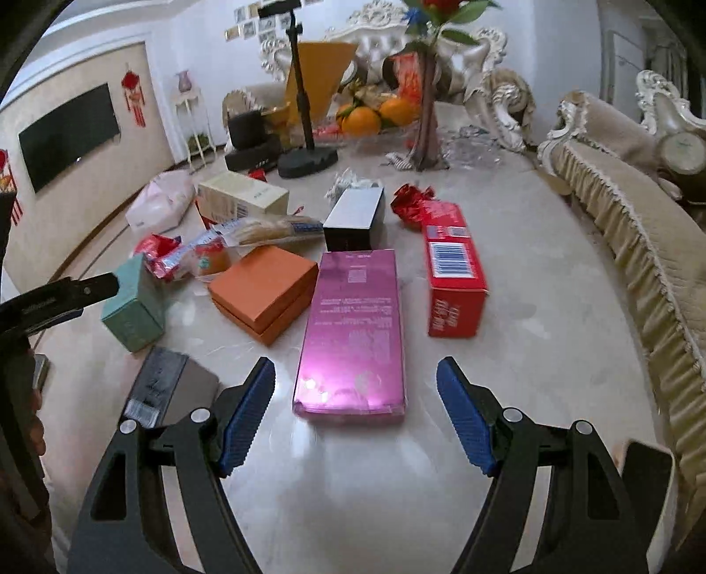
- Estimate how far from the lens the shiny pink box at column 353, row 340 is.
a. 6in b. 8in
- a. 6in
- What's the length of the vector from the orange box at column 263, row 294 to the point at column 394, row 486?
a. 6in b. 4in c. 8in d. 11in
- a. 6in
- Say which is nearer to the lens: the phone stand at column 305, row 111 or the orange box at column 263, row 294.
a. the orange box b. the phone stand
- a. the orange box
- What's farther from the viewpoint: the flower vase at column 425, row 111 or the red box at column 454, row 274?
a. the red box b. the flower vase
- b. the flower vase
- Give me the range from the camera to the dark flat packet at column 170, row 384. (Unit: inches) A rough figure will do.
- 5in.
- Guess how far the teal box at column 135, row 305 is from the lens.
a. 13in b. 6in
- b. 6in
- What's the range from the camera to the point at column 228, row 405?
a. 11in b. 6in c. 2in d. 3in
- d. 3in
